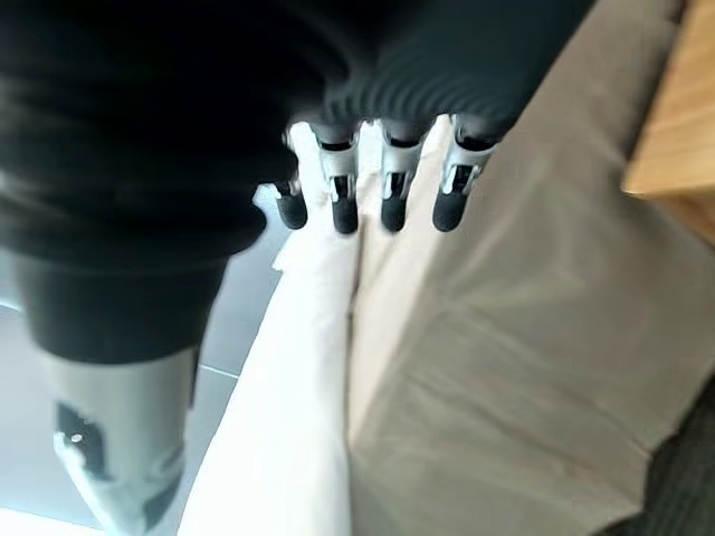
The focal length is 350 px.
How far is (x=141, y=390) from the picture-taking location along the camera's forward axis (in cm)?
7.1

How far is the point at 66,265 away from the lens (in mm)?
54

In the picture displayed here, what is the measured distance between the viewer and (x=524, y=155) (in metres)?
0.375

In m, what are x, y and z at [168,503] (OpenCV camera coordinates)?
(-0.045, 0.057, 0.092)

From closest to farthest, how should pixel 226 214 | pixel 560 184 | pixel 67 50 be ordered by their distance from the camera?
1. pixel 67 50
2. pixel 226 214
3. pixel 560 184

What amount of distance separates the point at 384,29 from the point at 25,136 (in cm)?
5.6

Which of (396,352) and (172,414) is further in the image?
(396,352)

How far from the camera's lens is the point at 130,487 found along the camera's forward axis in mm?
81

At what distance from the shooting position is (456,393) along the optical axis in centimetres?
38.5

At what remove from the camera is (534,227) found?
38.2 cm

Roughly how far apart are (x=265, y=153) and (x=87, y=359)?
0.160 feet

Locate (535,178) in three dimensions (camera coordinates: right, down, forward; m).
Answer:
(0.208, -0.114, 0.378)

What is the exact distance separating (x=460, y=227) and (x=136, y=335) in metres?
0.354

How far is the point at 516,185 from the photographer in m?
0.375

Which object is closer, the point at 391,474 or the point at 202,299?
the point at 202,299

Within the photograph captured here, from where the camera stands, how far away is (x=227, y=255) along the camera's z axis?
66 millimetres

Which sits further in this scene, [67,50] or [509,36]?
[509,36]

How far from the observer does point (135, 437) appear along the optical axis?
0.247 feet

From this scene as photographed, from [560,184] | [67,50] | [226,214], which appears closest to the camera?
[67,50]

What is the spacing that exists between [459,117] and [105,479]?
12.8cm

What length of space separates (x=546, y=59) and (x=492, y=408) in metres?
0.388

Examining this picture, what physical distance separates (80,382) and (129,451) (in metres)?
0.021

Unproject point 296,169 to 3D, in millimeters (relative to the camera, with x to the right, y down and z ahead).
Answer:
(-9, -24, 73)
